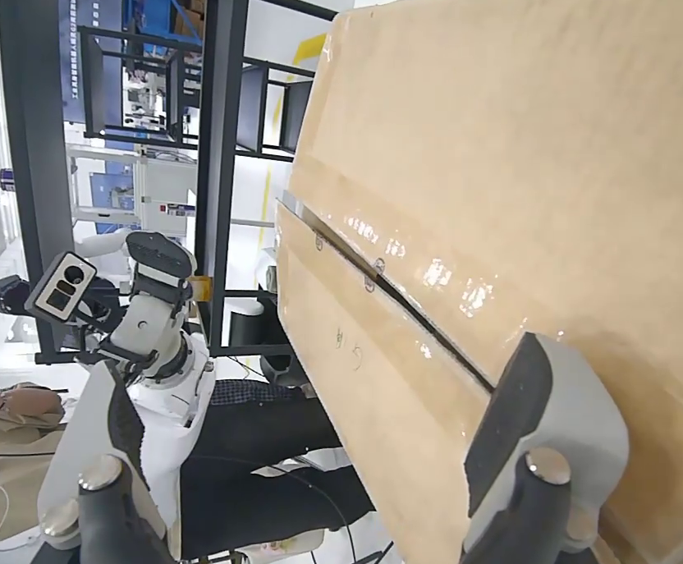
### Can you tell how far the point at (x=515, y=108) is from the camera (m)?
Somewhere near 0.128 m.

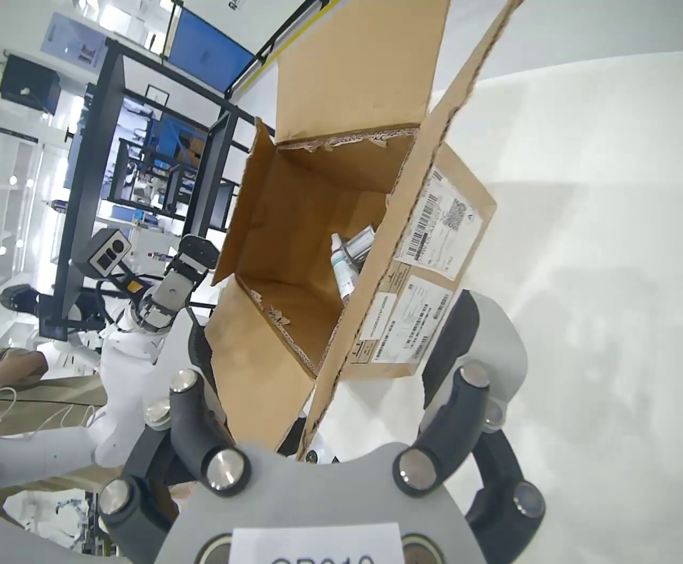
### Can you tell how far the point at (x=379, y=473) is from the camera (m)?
Somewhere near 0.062 m.

